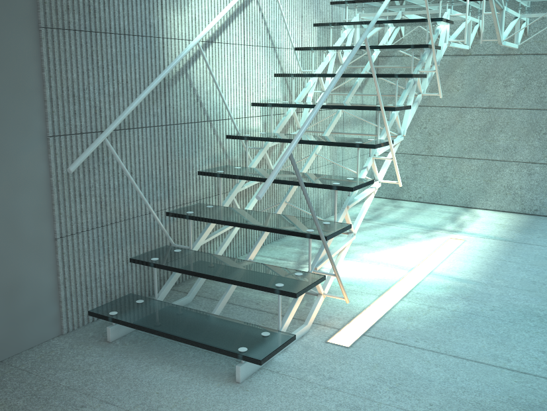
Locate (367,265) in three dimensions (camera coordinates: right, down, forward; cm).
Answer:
(53, 34, 329)

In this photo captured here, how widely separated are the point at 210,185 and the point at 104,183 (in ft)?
2.38

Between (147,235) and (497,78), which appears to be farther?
(497,78)

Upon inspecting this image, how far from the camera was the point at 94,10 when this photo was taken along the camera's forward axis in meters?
2.39

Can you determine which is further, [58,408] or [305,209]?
[305,209]

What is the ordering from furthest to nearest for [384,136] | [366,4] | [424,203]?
[424,203], [366,4], [384,136]

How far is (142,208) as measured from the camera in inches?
108

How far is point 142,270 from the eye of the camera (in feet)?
9.15

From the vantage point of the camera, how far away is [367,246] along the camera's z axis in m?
3.67

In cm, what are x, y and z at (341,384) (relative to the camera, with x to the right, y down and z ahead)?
(23, 62, 203)

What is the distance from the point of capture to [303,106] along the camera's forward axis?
3037 millimetres

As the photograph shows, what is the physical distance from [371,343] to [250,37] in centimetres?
186

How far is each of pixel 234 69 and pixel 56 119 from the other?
3.88 feet

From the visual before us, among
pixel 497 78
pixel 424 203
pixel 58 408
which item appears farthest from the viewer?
pixel 424 203

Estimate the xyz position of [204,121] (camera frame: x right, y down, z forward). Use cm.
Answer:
(-36, -44, 307)

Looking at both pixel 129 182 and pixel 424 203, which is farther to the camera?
pixel 424 203

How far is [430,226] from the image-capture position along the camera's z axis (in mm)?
4143

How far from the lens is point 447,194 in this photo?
479 cm

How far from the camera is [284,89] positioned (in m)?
3.68

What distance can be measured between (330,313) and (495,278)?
102 centimetres

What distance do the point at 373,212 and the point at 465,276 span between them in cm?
154

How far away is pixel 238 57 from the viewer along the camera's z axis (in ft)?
10.6

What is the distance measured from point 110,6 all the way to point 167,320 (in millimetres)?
1303
